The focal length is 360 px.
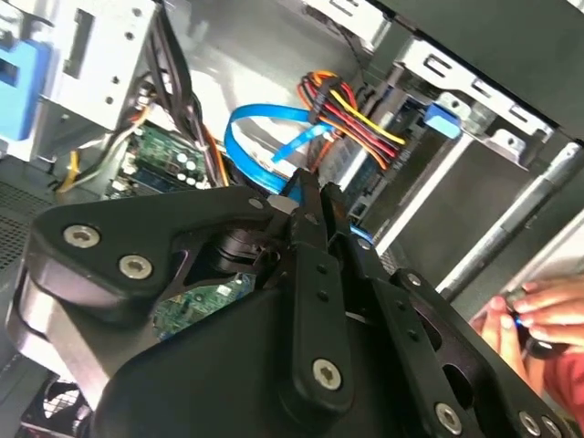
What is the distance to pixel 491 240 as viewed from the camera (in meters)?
0.193

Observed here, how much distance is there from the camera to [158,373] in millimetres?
57

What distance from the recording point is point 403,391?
0.070 m

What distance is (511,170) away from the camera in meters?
0.214

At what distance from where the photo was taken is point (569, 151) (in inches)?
6.68

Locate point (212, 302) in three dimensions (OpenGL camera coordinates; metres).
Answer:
(-0.088, -0.096, -0.409)

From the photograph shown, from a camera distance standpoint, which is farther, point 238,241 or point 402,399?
point 238,241

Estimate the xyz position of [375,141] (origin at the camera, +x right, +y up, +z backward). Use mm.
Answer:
(43, 38, -181)

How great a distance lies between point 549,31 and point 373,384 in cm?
15.4

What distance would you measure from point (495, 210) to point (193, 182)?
0.794ft

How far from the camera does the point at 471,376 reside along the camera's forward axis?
93 millimetres

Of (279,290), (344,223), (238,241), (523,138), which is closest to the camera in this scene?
(279,290)

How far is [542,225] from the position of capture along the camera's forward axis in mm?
181

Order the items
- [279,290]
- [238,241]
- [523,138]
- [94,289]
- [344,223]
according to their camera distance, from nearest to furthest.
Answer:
1. [94,289]
2. [279,290]
3. [238,241]
4. [344,223]
5. [523,138]

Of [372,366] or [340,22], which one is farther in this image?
[340,22]

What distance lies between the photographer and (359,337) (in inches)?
3.37

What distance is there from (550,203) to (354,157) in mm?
99

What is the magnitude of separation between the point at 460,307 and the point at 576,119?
0.359 ft

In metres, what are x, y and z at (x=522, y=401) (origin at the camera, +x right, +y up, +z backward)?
(0.054, -0.043, -0.083)

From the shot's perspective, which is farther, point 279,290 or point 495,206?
point 495,206

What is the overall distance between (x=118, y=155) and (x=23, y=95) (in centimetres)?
18.2

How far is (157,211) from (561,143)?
0.181m

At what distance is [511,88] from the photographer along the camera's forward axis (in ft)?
0.497
